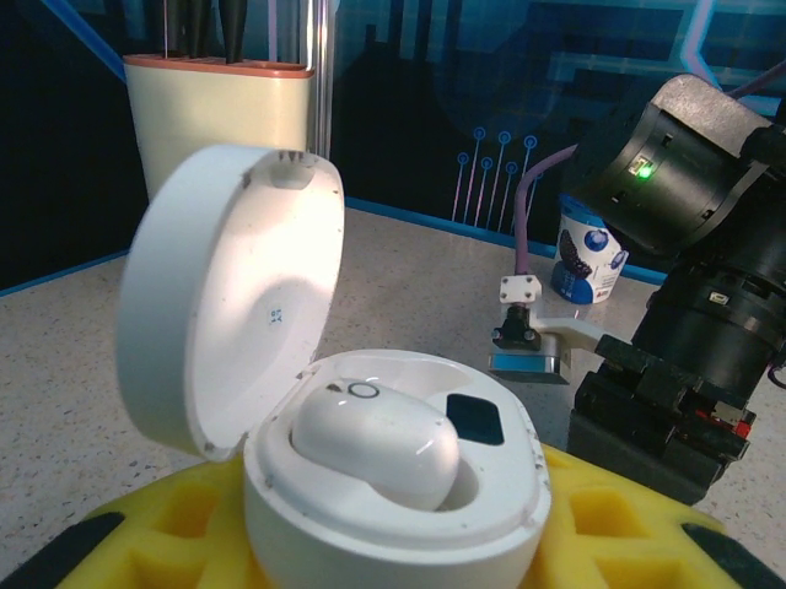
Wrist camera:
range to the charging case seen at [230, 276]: 3in.
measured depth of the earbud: 2in.
